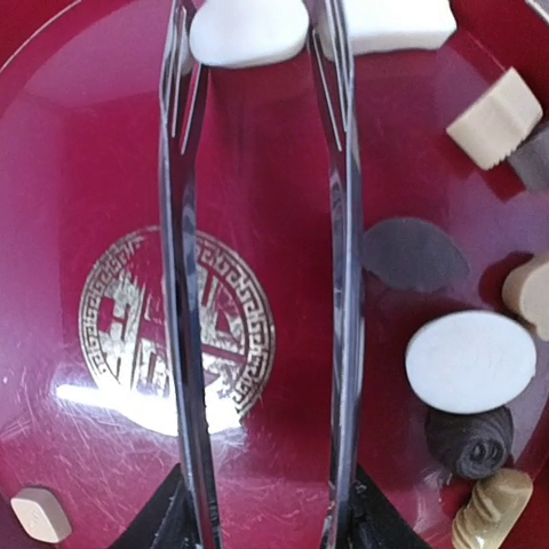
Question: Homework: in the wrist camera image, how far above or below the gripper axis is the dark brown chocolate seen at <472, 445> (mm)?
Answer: 7 mm up

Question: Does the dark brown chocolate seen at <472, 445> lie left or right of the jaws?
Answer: right

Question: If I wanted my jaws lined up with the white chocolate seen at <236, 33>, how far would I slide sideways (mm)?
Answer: 9 mm to the left

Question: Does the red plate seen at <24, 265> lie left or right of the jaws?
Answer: left

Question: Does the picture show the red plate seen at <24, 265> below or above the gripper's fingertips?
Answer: above

